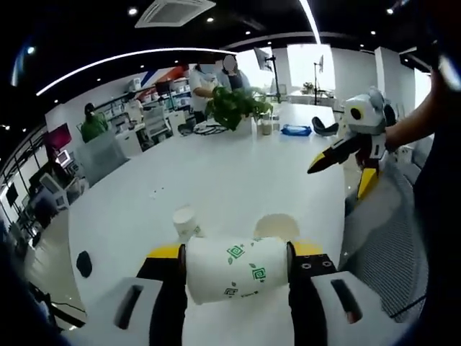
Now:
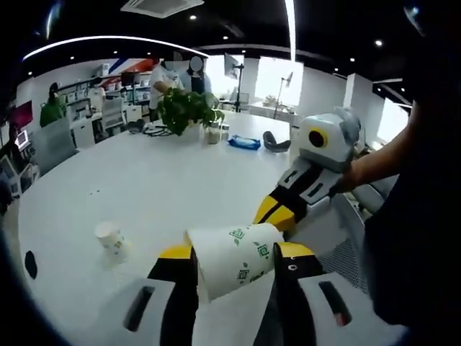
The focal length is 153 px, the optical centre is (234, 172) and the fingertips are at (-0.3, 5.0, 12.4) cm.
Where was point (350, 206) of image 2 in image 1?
[400, 173]
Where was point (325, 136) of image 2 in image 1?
[362, 111]
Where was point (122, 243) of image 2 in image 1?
[200, 228]
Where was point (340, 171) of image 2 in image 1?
[377, 133]
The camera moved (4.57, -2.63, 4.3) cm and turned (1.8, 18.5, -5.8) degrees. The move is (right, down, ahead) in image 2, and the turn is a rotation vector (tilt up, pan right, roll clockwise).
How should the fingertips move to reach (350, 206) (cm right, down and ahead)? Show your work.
Same point in image 1: (400, 173)
Lens distortion: too large to triangulate
Depth ≈ 23.6 cm
Right of the camera ≈ 23.4 cm
Down from the camera ≈ 6.9 cm
From the fingertips = (right, down, depth) - fingertips = (23.4, 6.9, 23.6) - (-0.3, 5.0, 12.4) = (23.7, 1.9, 11.2) cm
Would closing now pinch that exact spot? no
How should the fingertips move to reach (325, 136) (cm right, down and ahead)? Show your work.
Same point in image 1: (362, 111)
Lens distortion: too large to triangulate
Depth ≈ 15.4 cm
Right of the camera ≈ 10.9 cm
Down from the camera ≈ -4.2 cm
From the fingertips = (right, down, depth) - fingertips = (10.9, -4.2, 15.4) - (-0.3, 5.0, 12.4) = (11.2, -9.2, 3.0) cm
Would closing now pinch that exact spot? no
